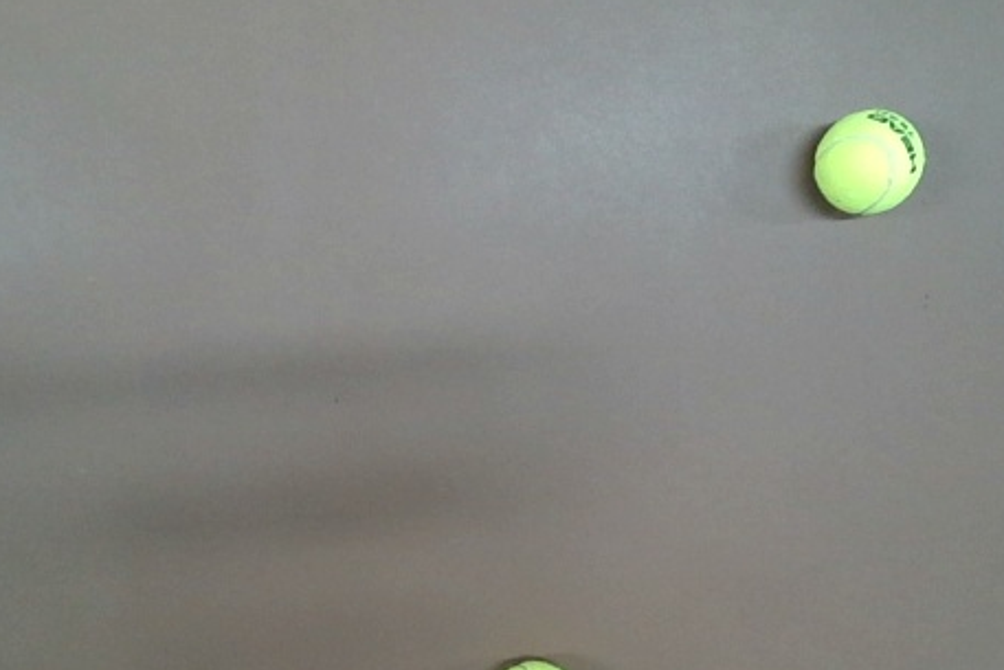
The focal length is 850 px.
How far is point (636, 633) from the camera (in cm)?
66.5
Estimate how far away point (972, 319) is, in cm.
60.9
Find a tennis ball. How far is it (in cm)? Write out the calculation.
Location: (871, 159)
Endpoints: (816, 162), (923, 162)
Size in the image = 923 − 816 = 107 px
True size ≈ 6.4 cm
Depth = focal length × true size ÷ size in the image = 850 × 6.4 ÷ 107 = 50.8 cm
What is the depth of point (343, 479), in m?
0.645
